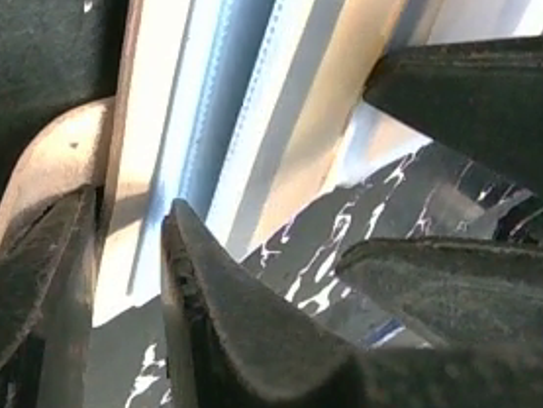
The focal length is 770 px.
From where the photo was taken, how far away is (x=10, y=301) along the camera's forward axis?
9.0cm

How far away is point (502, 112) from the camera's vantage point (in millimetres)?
183

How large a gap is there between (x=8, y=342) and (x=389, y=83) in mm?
124

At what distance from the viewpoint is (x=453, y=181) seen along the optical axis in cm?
31.9

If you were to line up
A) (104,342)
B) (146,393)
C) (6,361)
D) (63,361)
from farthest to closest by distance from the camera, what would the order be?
(146,393)
(104,342)
(63,361)
(6,361)

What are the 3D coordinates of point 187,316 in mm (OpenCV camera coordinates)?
(-10, 13, 90)

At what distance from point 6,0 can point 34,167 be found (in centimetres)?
3.4

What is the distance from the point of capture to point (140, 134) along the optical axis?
132 millimetres

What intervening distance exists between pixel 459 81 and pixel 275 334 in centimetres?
11.0

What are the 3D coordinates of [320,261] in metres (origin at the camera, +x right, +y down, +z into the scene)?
(0.016, 0.019, 0.271)

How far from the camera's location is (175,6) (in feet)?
0.381

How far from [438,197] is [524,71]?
0.151m

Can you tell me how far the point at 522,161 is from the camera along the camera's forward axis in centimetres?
19.6

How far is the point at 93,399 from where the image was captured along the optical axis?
21.6 centimetres

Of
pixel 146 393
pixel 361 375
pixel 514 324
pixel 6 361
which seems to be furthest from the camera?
pixel 146 393

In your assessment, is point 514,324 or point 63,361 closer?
point 63,361

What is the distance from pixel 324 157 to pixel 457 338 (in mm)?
56

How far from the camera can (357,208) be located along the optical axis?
0.863 feet

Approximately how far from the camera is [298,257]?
0.255 metres

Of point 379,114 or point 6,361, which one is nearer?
point 6,361

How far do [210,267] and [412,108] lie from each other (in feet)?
0.314

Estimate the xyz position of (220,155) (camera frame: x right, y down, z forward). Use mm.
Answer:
(-10, -9, 152)
